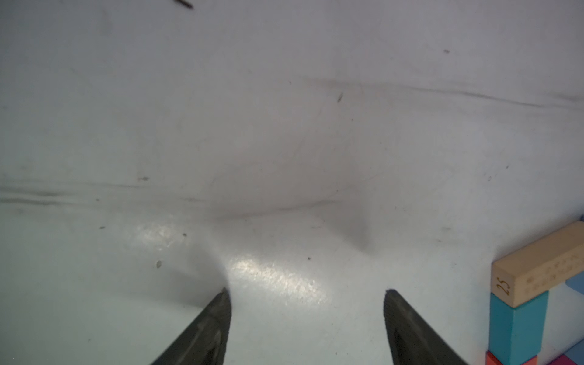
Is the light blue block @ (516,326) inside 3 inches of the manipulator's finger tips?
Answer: No
